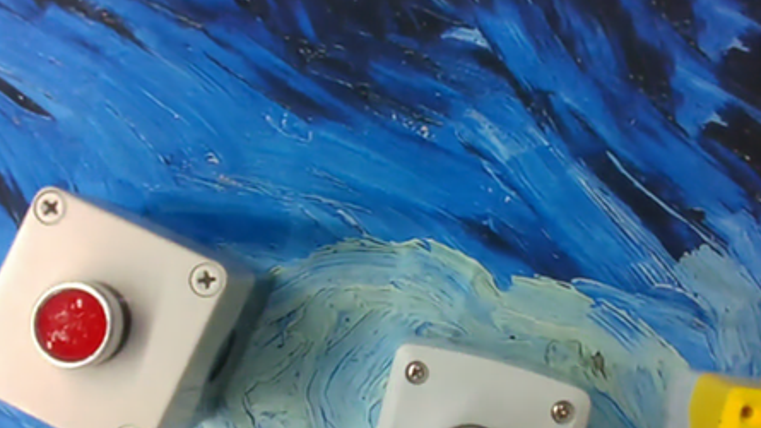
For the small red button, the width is 1.0 inches.
